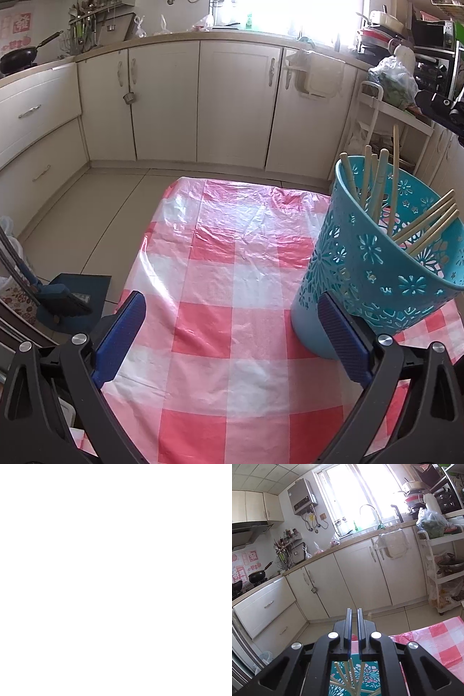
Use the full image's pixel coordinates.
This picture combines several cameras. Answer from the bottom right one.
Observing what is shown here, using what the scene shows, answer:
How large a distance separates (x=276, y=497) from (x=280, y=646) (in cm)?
234.6

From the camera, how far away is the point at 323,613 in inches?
53.14

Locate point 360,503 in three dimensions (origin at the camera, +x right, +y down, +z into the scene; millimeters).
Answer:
(149, -1053, 1363)

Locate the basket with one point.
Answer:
(354,681)

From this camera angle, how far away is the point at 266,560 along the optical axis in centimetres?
161.3

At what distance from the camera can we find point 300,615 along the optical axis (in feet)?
4.573

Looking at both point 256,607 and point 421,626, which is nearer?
point 421,626

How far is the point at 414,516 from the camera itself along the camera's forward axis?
103.9cm

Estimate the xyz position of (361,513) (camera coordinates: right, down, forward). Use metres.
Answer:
(0.175, -0.892, 1.400)

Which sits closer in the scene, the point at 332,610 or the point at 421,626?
the point at 421,626

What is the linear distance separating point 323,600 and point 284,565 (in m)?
0.980

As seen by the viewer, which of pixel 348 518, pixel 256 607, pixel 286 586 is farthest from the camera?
pixel 348 518

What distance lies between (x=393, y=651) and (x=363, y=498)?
173.2 centimetres

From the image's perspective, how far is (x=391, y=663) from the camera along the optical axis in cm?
5.0

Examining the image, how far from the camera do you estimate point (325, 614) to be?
134.6 cm

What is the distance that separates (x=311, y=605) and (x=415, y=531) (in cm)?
133.8

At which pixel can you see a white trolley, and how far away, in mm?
(448,570), 606 mm

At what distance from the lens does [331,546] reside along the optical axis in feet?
4.415

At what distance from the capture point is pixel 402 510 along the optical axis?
1.218m
